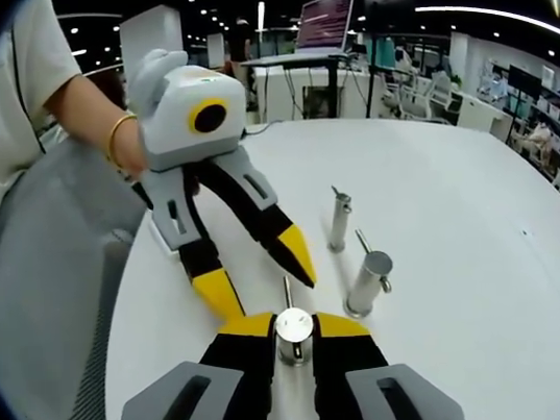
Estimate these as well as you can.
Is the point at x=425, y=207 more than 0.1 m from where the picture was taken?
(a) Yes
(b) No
a
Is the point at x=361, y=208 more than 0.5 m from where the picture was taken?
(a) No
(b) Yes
a
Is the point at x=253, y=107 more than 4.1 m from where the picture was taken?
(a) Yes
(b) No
b
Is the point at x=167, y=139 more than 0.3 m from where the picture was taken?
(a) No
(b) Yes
a
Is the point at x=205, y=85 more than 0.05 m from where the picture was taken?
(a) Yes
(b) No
a
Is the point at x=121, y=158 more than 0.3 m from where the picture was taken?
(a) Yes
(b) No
b
